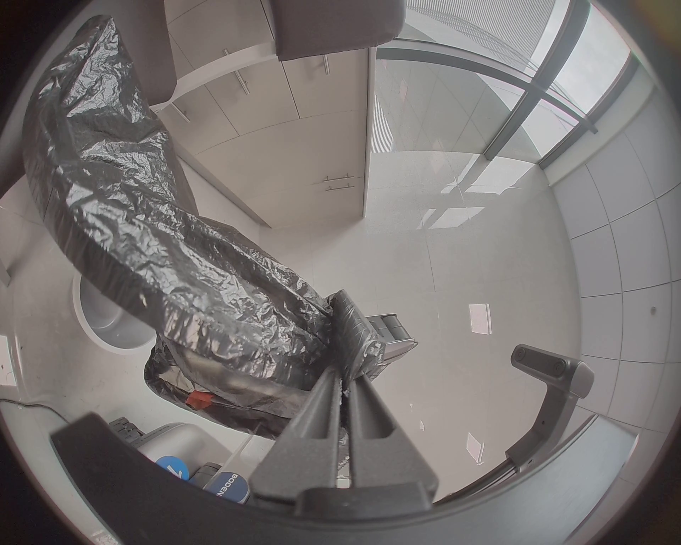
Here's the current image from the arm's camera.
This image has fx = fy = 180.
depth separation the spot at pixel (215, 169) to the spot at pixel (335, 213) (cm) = 56
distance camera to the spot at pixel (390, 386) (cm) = 105
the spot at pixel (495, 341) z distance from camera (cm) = 101
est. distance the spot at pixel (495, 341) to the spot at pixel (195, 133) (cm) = 194
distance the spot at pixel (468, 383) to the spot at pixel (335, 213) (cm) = 148
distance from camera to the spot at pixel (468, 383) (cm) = 99
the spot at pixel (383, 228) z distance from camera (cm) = 122
